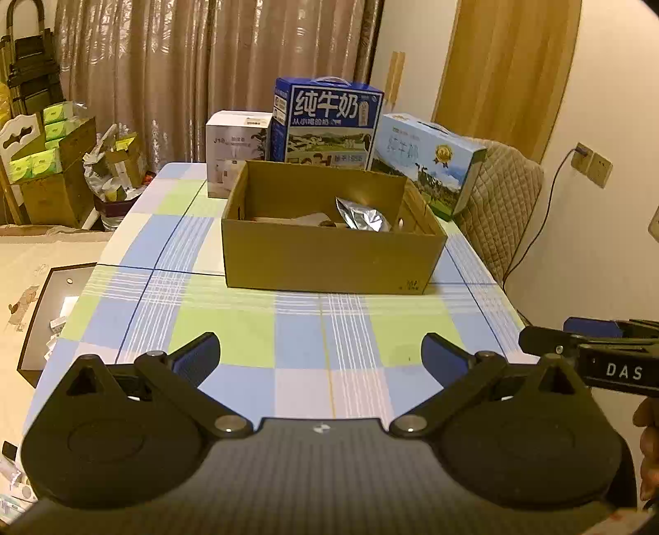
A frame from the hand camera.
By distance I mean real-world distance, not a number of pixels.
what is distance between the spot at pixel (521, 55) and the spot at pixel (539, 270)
Straight line: 757 millimeters.
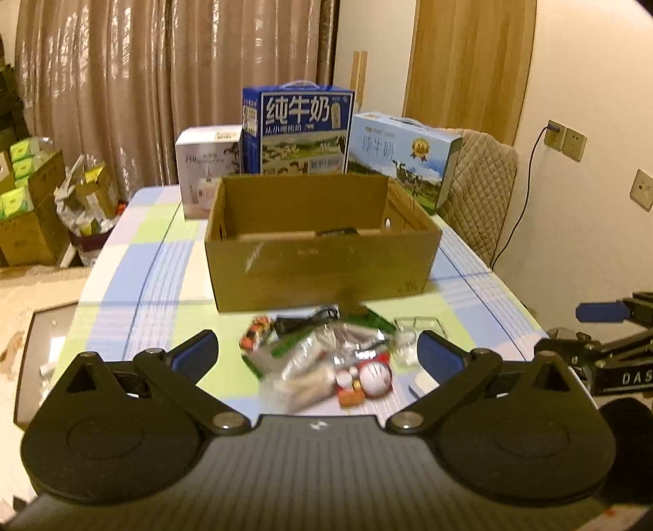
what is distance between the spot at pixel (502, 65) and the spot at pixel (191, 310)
Straight line: 1129 millimeters.
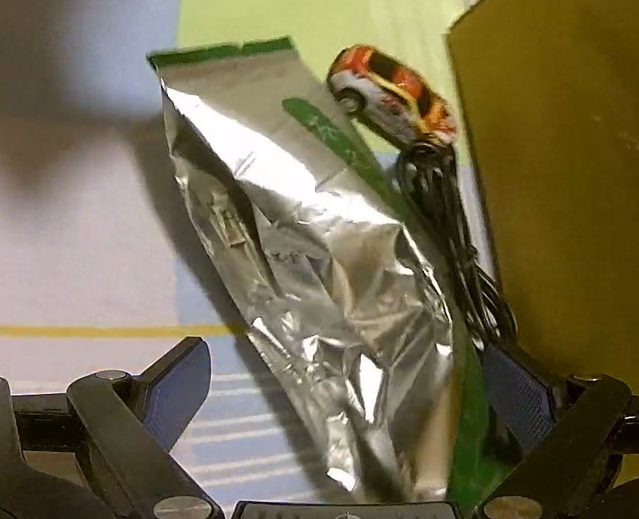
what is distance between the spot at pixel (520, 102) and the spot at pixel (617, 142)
Straight line: 55 millimeters.
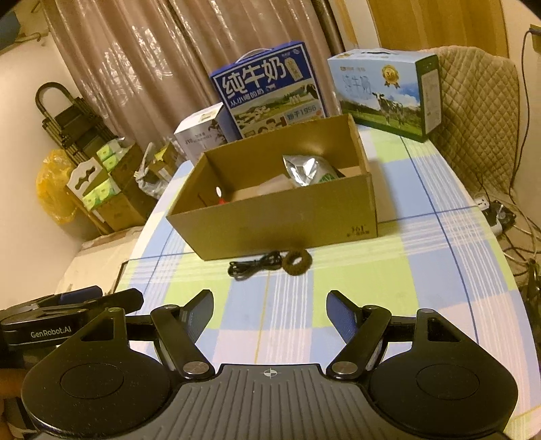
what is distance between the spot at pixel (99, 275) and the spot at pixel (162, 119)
Straight line: 1159 millimeters.
